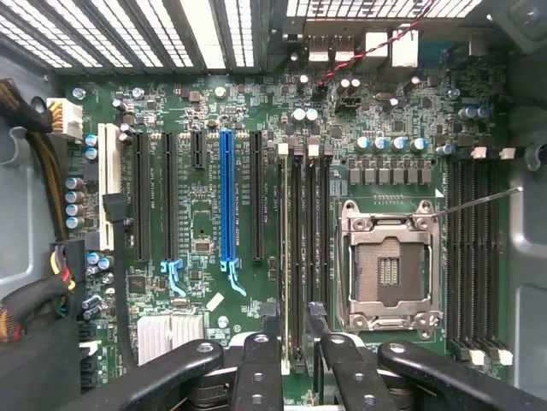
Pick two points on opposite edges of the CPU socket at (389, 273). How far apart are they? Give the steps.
Physical size ≈ 8.5 cm
Opposite edges: (389, 213), (389, 330)
Size in pixels = 330 − 213 = 117 px
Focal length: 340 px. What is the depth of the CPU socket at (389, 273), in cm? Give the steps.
Depth = focal length × physical size / size in pixels = 340 × 8.5 / 117 = 24.7 cm
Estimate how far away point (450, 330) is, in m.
0.245
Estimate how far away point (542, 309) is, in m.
0.224
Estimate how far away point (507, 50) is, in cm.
24.3
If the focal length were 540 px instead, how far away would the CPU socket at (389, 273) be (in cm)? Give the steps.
Depth = focal length × physical size / size in pixels = 540 × 8.5 / 117 = 39.2 cm
